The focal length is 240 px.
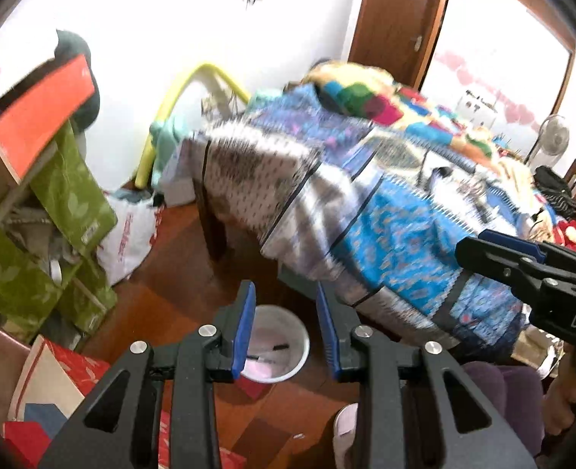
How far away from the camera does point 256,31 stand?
0.992 metres

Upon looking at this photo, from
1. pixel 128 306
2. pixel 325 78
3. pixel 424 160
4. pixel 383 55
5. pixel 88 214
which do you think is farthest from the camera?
pixel 383 55

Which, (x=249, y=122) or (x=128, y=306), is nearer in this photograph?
(x=249, y=122)

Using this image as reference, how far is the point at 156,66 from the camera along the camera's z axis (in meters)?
0.657

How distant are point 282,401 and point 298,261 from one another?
1.435 ft

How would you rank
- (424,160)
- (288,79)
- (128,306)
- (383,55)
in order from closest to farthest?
(424,160), (128,306), (288,79), (383,55)

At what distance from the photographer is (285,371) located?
0.537m

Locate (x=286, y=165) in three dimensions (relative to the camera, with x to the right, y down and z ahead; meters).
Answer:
(-0.003, -0.112, 0.372)

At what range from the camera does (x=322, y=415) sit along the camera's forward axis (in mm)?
519

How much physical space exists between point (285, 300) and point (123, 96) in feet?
3.186

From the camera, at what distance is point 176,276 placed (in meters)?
0.724

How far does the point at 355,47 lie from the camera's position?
2.104 metres

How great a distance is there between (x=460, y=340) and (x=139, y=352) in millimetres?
546

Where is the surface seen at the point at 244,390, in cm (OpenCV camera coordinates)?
(-12.2, 43.7, 54.4)

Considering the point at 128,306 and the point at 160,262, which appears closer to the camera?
the point at 128,306

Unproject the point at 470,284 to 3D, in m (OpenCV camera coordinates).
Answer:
(0.365, 0.102, 0.357)

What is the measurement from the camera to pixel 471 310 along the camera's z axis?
1.137 ft

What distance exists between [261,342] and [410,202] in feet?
1.708

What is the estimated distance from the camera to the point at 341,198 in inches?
14.91

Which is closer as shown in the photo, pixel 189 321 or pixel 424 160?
pixel 424 160

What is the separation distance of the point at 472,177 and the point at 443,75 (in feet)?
5.917

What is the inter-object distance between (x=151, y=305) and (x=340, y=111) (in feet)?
3.112

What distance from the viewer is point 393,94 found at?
77.6 centimetres
